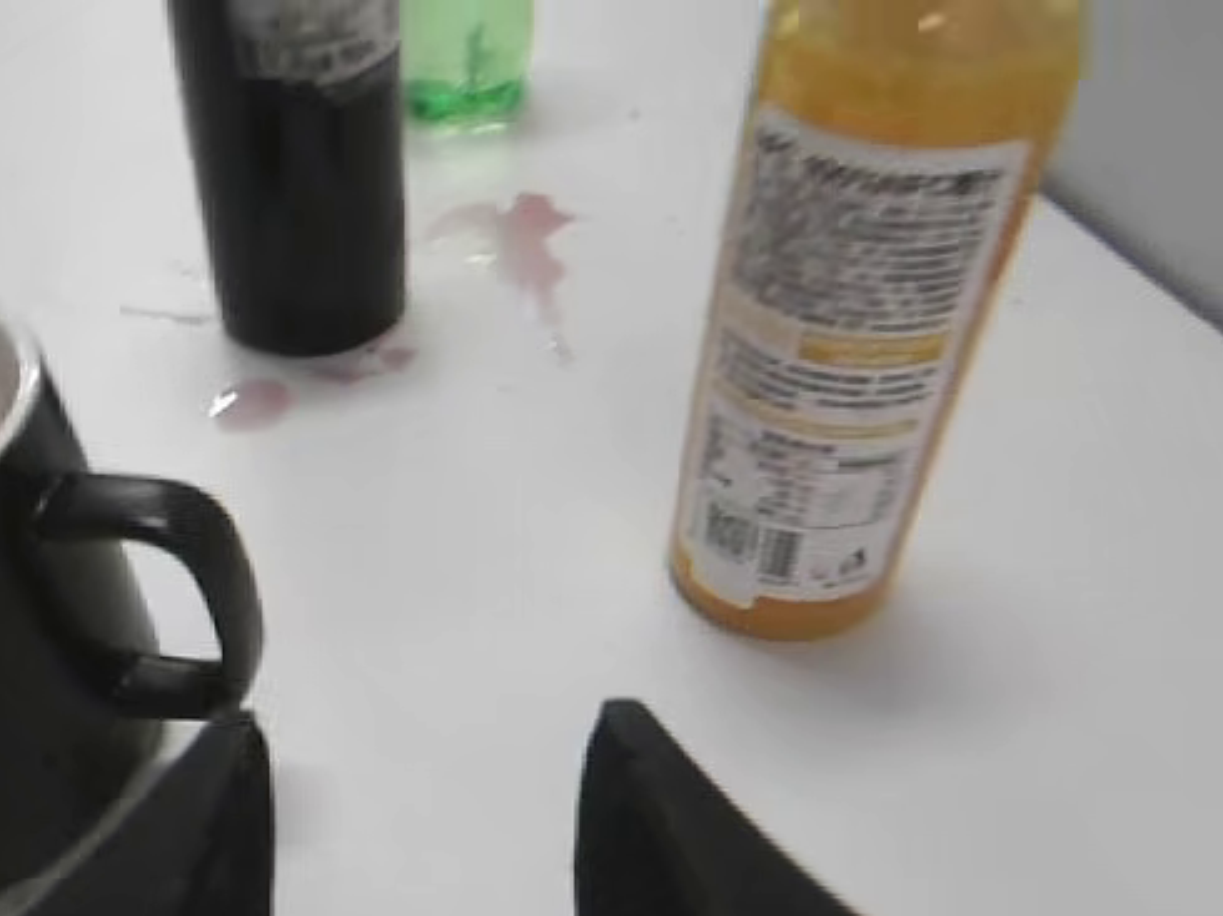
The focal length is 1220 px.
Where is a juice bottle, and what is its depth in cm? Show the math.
Position in the image: (869, 300)
Endpoints: (715, 278), (979, 332)
Size in pixels = sqrt((979 - 715)^2 + (332 - 278)^2) = 269 px
True size: about 4.7 cm
Distance from the camera = focal length * true size / size in pixels = 1220 * 4.7 / 269 = 21.3 cm
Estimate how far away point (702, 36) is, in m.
0.499
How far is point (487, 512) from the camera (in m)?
0.307
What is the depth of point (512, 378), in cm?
34.5
